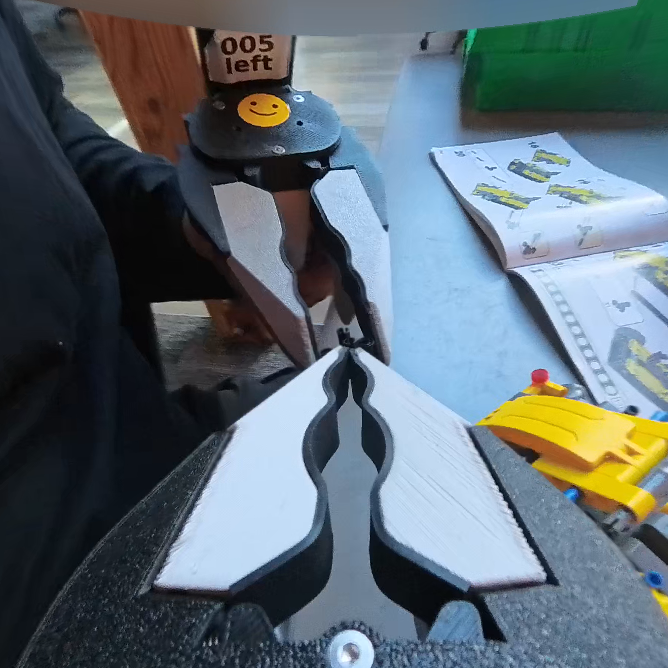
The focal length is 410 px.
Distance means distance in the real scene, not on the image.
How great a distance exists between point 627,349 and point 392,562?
0.219 metres

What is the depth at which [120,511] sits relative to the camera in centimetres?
21.8

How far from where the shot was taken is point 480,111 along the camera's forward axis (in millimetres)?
475

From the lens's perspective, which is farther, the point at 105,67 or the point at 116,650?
the point at 105,67

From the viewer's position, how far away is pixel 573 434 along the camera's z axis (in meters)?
0.133

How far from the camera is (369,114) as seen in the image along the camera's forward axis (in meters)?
2.365

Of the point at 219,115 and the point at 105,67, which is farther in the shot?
the point at 105,67

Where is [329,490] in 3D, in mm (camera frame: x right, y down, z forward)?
(-2, 76, 182)

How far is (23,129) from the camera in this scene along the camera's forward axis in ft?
0.739

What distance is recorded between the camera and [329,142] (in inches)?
8.48

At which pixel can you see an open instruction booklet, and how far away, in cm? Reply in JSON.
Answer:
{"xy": [605, 286], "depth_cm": 24.7}

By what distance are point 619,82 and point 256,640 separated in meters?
0.552

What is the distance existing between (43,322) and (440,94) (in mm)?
489

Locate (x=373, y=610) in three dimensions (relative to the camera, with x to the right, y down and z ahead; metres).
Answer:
(0.016, 0.110, 0.144)

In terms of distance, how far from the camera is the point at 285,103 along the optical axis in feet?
0.750

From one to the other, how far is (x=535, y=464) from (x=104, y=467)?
8.36 inches

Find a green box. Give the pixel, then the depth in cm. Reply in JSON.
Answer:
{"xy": [605, 54], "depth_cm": 41.4}

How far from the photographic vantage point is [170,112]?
84.3 centimetres
